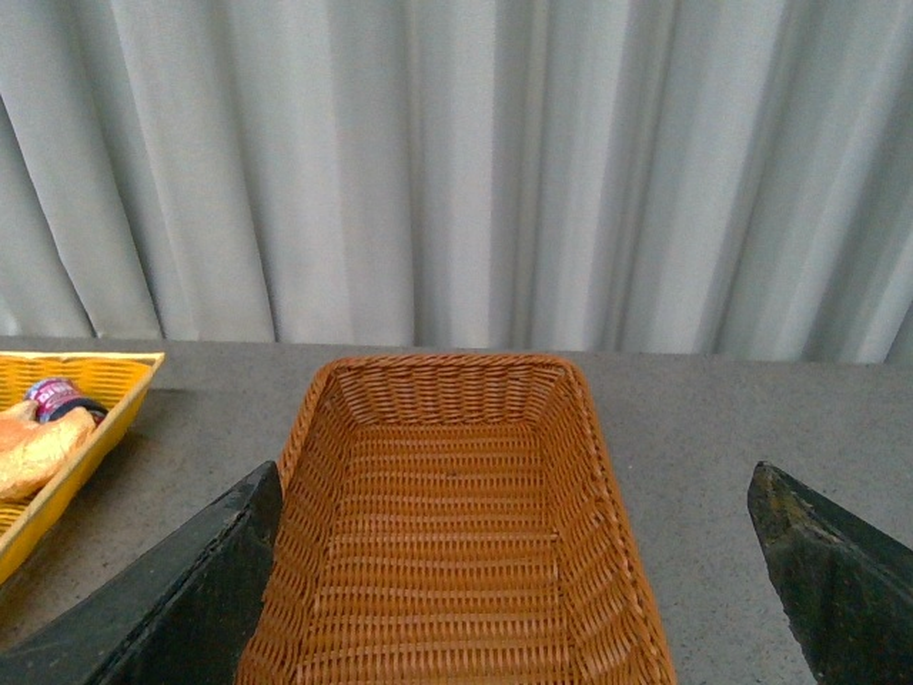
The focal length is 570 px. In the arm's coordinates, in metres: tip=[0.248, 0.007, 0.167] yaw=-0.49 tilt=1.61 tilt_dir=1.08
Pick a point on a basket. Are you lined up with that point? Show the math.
Basket: pixel (454, 543)
Going straight down, the gripper lands: below the image
Offset right in the image: about -0.016 m
Offset up in the image: about 0.227 m
Image right, in the arm's axes = (cos(yaw), sin(yaw)) = (cos(-0.49), sin(-0.49)) = (0.882, -0.471)
Image up, in the arm's axes = (-sin(yaw), cos(yaw)) = (0.471, 0.882)
Move = offset right * image right + offset up * image up = -0.016 * (0.882, -0.471) + 0.227 * (0.471, 0.882) = (0.093, 0.208) m
Target = tip + move = (0.248, 0.007) + (0.093, 0.208) = (0.341, 0.215) m
Distance to move = sqrt(0.093^2 + 0.208^2) = 0.228 m
Lined up (within 0.02 m)? 0.228 >= 0.02, so no
